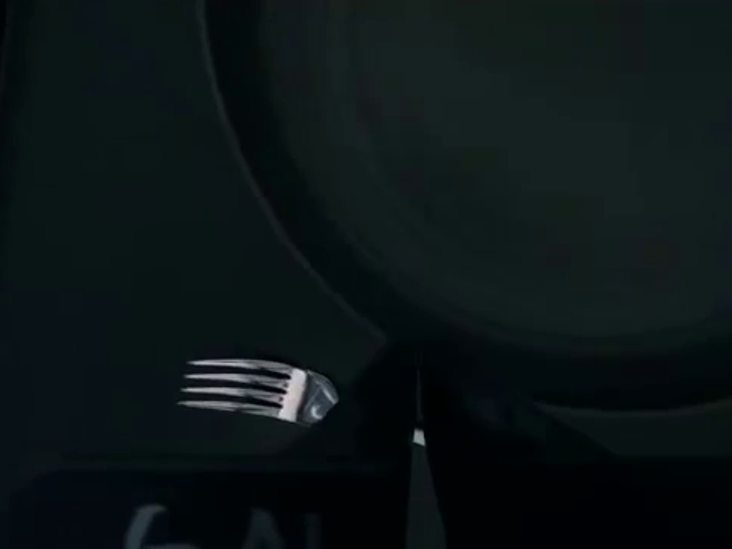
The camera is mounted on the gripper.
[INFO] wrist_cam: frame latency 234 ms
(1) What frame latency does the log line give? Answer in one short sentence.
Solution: The frame latency is 234 ms.
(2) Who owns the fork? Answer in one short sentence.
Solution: I can't tell from the photo who owns it.
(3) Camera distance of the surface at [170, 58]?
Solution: 17.6 centimetres.
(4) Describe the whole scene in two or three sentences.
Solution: The photo is very dark, with a large, dark round object, perhaps a plate or pan, filling the upper right. The shiny head of a metal fork stands out at the lower left, with its tines pointing left. Dark shapes that look like parts of the gripper cover the bottom edge, with some pale lettering on the left one.
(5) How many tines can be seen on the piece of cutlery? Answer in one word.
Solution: Four
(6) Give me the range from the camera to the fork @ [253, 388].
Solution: 19.3 centimetres.
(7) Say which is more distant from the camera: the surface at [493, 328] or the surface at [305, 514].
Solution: The surface at [493, 328].
